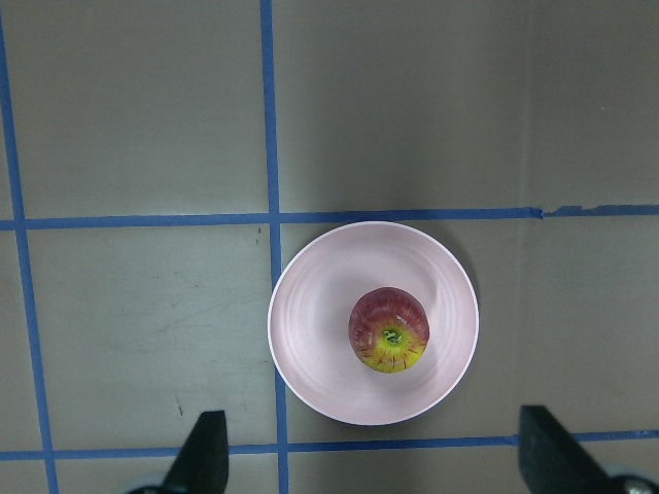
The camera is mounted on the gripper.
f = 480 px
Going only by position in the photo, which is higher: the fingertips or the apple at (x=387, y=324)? The apple at (x=387, y=324)
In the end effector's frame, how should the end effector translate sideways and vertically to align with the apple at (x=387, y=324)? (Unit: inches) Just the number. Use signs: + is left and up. -1.4, -1.3
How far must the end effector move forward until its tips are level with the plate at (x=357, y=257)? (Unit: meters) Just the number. 0.304
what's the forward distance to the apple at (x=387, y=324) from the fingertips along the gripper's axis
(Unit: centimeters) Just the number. 24.4
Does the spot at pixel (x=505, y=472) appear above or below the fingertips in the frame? Below
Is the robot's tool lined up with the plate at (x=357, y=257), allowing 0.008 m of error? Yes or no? No
